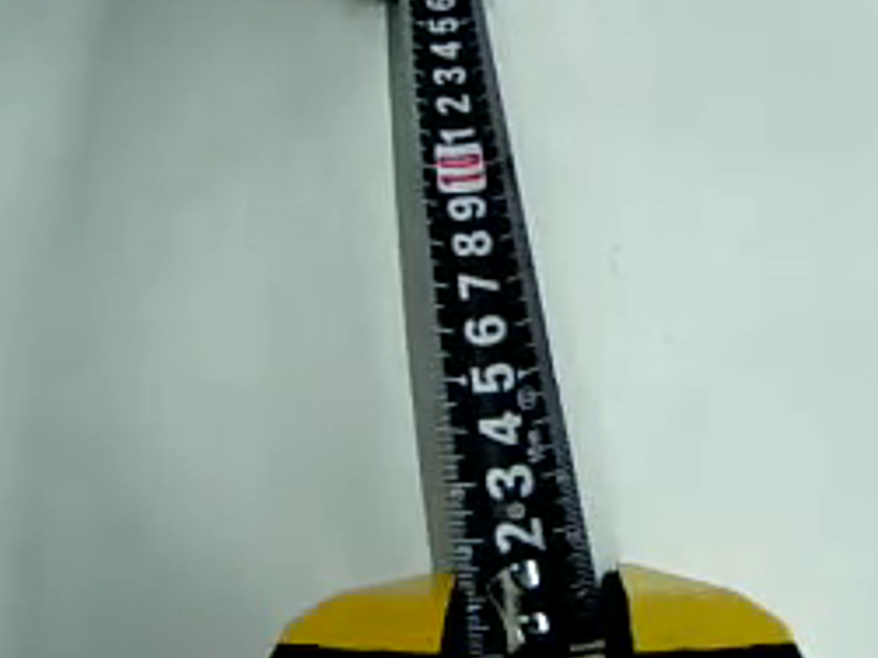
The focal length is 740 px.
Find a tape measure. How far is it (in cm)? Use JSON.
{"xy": [491, 435], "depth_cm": 13.2}
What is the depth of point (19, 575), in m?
0.120
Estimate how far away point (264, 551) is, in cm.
12.8
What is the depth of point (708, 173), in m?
0.177
